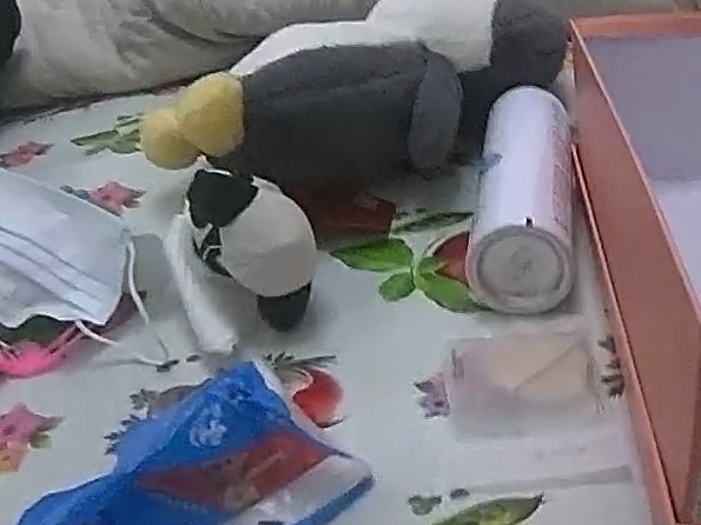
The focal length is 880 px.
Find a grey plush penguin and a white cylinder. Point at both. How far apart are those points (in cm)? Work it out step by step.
Grey plush penguin: at (365, 90), depth ≈ 53.2 cm
White cylinder: at (524, 195), depth ≈ 47.6 cm
Difference across the image ≈ 11.6 cm
Depth difference = 53.2 − 47.6 = 5.6 cm
Straight-line distance = √(difference across the image² + depth difference²) = √(11.6² + 5.6²) = 12.9 cm
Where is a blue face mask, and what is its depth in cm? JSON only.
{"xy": [24, 248], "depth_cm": 53.0}
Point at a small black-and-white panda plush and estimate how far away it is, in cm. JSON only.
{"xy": [259, 243], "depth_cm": 46.0}
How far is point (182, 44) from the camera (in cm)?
83.7
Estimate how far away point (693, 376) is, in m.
0.266
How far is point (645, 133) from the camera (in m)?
0.556
